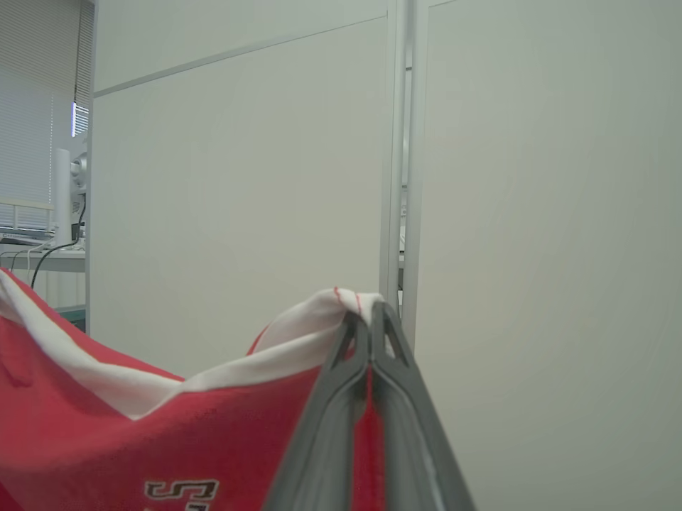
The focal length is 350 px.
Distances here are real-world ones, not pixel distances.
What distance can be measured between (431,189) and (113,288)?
928 millimetres

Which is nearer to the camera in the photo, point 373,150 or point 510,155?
point 510,155

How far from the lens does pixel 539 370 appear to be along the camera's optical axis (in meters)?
0.55

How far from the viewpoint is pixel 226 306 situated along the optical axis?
0.85m

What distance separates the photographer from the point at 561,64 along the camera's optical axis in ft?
1.85

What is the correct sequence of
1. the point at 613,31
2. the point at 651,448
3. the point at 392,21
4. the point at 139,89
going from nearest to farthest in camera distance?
the point at 651,448 → the point at 613,31 → the point at 392,21 → the point at 139,89

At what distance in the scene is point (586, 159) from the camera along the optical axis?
1.771 feet

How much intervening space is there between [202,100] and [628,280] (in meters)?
0.98

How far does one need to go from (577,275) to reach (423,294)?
25.7 centimetres

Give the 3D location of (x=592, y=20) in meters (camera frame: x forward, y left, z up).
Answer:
(0.546, -0.402, 0.378)

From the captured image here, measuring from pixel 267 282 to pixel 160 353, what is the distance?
39.1 centimetres

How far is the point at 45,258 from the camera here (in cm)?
121.8

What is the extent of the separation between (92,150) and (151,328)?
542 millimetres

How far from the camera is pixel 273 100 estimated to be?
32.16 inches

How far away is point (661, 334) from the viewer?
1.573 feet

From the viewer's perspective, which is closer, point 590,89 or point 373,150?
point 590,89

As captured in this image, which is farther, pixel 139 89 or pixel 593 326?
pixel 139 89

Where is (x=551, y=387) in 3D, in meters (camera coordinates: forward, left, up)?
(0.542, -0.351, -0.221)

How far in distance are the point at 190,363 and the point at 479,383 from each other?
69.5 cm

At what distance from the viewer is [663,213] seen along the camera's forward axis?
48.8 cm

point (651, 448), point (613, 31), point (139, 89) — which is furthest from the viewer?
point (139, 89)

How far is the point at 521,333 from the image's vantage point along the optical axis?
0.57 metres

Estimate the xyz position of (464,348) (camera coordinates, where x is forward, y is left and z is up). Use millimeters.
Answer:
(611, -223, -170)
